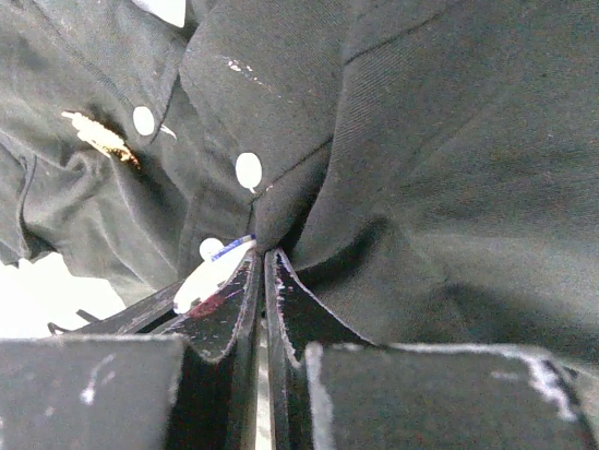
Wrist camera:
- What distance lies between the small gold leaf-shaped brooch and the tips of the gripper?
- 4.5 inches
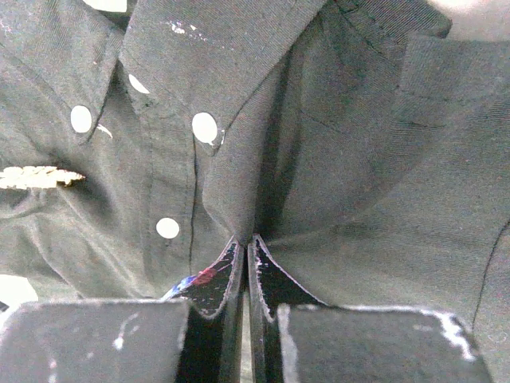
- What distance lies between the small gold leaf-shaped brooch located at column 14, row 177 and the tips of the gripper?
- 6.0 inches
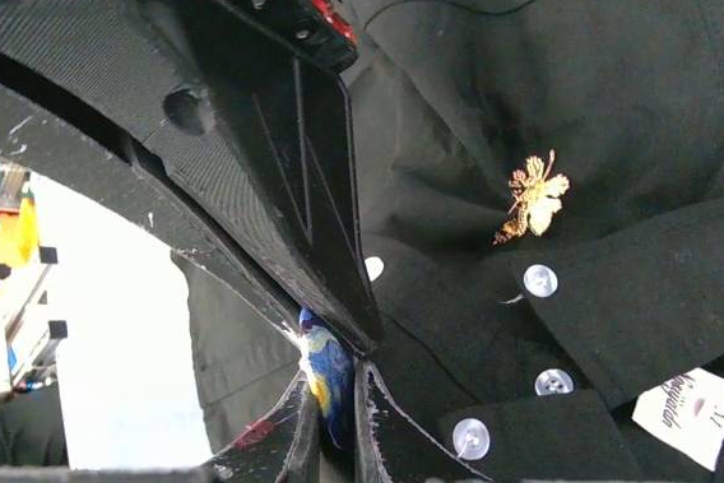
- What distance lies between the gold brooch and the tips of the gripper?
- 5.3 inches
